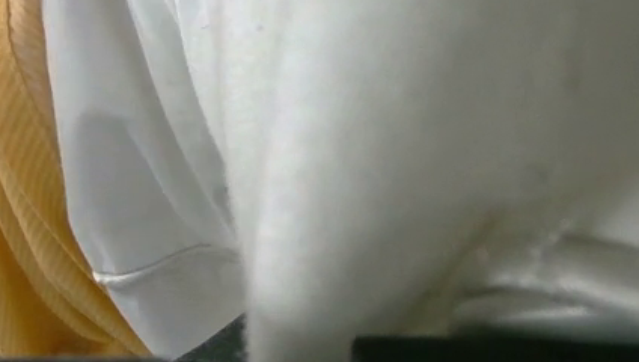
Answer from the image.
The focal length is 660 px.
Operator: Looking at this photo, what's the depth of the spot at (196, 285)? Answer in mm.
Robot: 178
Operator: How far from the camera would you say the spot at (169, 128) is? Answer in mm.
Robot: 162
Operator: Give the 3D distance separating the spot at (12, 252) and the spot at (196, 285). Answer in mm.
Robot: 63
